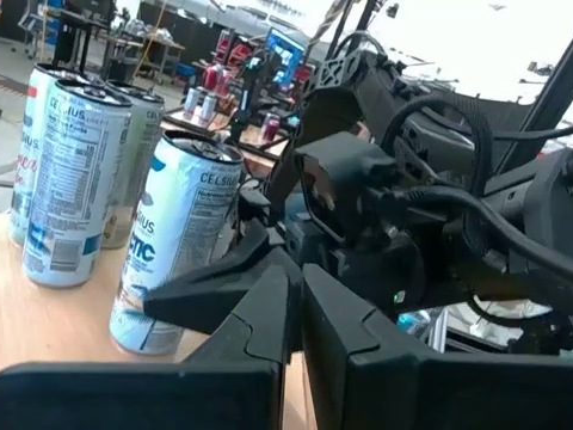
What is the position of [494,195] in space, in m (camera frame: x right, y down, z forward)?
(0.110, -0.010, 0.213)

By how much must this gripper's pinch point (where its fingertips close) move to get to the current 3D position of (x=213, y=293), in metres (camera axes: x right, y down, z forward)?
(-0.039, 0.021, 0.088)

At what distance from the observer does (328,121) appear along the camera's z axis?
0.499 m

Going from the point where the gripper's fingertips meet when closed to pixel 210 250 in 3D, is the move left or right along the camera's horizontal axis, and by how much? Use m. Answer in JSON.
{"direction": "left", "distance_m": 0.049}

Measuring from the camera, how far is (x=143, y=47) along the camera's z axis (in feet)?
16.040

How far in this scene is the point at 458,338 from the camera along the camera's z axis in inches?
31.97

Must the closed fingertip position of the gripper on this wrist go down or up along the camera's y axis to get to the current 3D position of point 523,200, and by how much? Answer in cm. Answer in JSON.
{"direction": "up", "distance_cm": 2.7}

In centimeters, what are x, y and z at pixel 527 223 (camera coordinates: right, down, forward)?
(10.9, 0.4, 18.5)

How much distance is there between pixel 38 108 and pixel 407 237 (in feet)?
0.927

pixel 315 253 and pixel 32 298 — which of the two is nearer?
pixel 315 253

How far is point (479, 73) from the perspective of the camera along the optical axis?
4960mm

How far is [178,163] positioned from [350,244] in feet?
0.344

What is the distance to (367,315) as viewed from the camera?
7.4 centimetres

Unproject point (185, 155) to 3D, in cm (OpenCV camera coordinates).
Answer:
(-5.7, -3.3, 21.3)

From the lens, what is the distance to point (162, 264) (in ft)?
0.760

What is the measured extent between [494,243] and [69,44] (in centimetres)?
582.7

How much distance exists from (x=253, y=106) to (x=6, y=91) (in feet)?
12.833

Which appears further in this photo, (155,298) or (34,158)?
(34,158)

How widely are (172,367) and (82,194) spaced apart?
0.888 feet

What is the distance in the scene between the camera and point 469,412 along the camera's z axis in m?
0.038

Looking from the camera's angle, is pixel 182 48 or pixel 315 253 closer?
pixel 315 253

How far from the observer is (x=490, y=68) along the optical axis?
4.919 m

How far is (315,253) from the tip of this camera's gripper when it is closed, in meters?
0.107

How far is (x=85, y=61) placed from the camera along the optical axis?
15.308 feet

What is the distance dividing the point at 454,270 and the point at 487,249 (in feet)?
0.095

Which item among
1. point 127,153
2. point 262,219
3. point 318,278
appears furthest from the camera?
point 127,153

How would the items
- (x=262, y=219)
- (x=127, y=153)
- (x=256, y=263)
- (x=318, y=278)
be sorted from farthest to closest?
1. (x=127, y=153)
2. (x=262, y=219)
3. (x=256, y=263)
4. (x=318, y=278)
